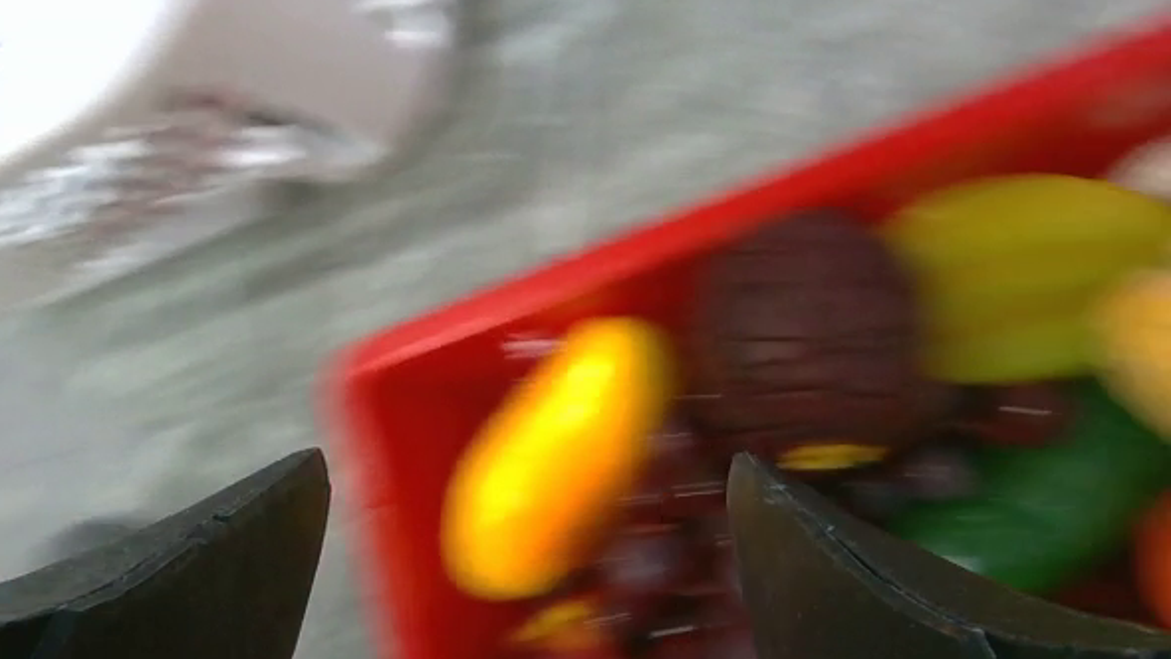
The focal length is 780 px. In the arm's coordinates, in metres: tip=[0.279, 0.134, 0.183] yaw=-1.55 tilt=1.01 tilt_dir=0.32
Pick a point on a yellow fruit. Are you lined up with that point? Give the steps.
Yellow fruit: at (550, 461)
Where the gripper would land if lowered straight down: (684, 457)
Gap right in the picture ≈ -0.045 m
Gap up in the picture ≈ -0.002 m
Picture right, in the arm's axes = (cos(yaw), sin(yaw)) = (cos(-1.55), sin(-1.55)) = (0.021, -1.000)
Picture up, in the arm's axes = (-sin(yaw), cos(yaw)) = (1.000, 0.021)
Move = gap right × picture right + gap up × picture up = -0.045 × (0.021, -1.000) + (-0.002) × (1.000, 0.021) = (-0.003, 0.045) m
Goal = tip + move = (0.279, 0.134) + (-0.003, 0.045) = (0.276, 0.179) m
Distance to move = √((-0.003)² + 0.045²) = 0.045 m
Lined up (within 0.02 m)? 0.045 ≥ 0.02, so no
